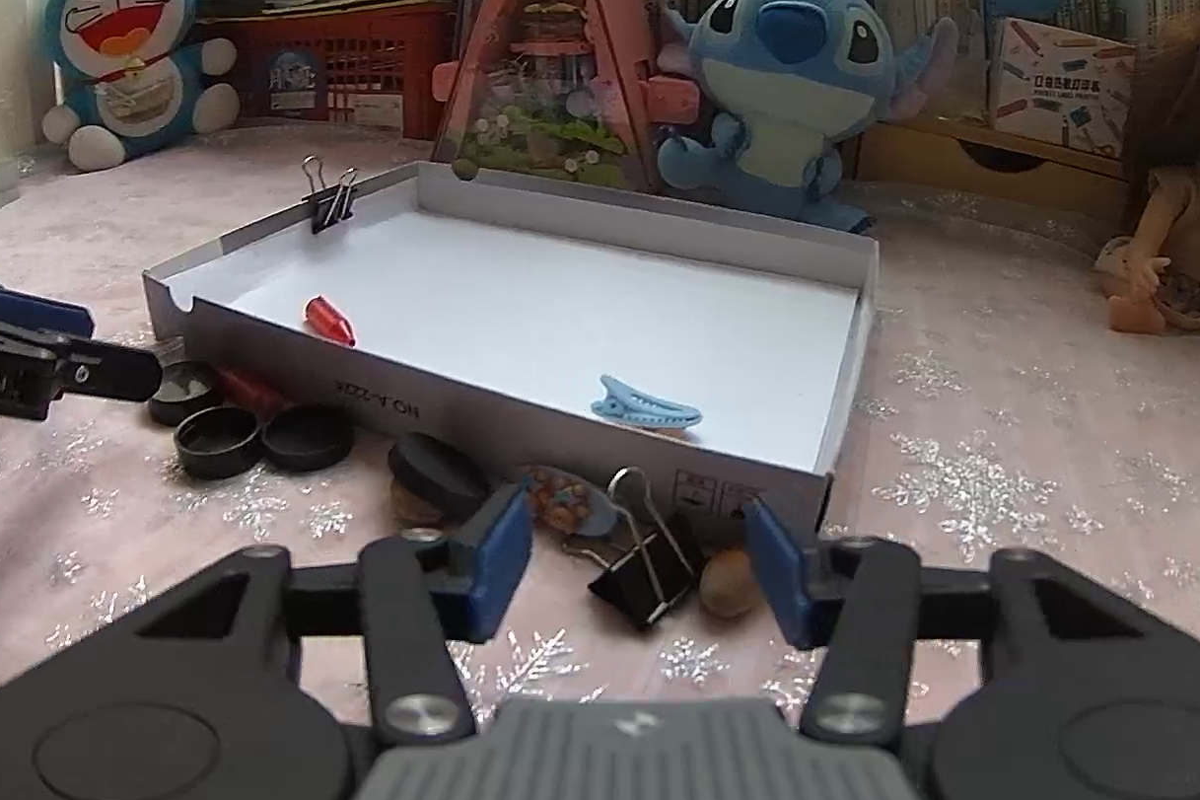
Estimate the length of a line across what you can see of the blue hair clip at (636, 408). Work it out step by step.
Physical size ≈ 3.3 cm
Edge pixels: (602, 395), (689, 428)
Apparent size = √((689 - 602)² + (428 - 395)²) = 93 px
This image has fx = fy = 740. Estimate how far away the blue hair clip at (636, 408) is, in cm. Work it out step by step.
Distance = focal length × physical size / apparent size = 740 × 3.3 / 93 = 26.3 cm
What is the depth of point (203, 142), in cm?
65.1
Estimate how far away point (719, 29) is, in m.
0.482
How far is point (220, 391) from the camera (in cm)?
25.6
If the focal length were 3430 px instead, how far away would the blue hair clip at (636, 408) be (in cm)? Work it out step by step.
Distance = focal length × physical size / apparent size = 3430 × 3.3 / 93 = 121.7 cm
